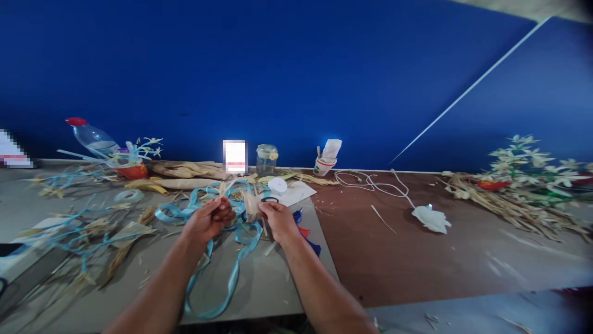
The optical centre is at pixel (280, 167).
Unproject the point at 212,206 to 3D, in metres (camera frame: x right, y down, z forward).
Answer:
(-0.139, 0.107, 0.303)

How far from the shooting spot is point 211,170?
19.29 inches

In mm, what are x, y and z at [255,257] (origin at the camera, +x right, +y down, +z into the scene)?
(-53, 257, 317)

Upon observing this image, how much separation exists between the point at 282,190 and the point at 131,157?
17.00 inches

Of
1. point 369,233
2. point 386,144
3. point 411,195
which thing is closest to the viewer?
point 369,233

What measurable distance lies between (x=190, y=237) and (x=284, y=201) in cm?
26.0

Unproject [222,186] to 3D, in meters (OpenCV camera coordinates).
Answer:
(-0.132, 0.060, 0.341)

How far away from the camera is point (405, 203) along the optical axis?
509mm

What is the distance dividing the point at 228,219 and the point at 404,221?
50.9cm

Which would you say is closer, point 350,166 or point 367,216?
point 367,216

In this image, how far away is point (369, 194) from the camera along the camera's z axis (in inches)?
20.98

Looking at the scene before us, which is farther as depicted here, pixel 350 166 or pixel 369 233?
pixel 350 166

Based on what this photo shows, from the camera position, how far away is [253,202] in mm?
329

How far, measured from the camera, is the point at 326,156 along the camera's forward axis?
1.733ft

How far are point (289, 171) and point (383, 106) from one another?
521mm

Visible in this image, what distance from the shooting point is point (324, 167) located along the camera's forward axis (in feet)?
1.813

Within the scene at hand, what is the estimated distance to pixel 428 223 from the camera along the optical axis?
439mm

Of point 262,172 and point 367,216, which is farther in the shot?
point 262,172

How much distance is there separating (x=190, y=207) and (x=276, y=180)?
0.841 feet

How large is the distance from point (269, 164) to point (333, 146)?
23.1 centimetres

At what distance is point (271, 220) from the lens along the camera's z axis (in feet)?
0.955

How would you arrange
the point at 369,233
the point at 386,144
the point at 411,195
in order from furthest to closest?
1. the point at 386,144
2. the point at 411,195
3. the point at 369,233

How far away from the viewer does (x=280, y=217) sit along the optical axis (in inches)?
11.31
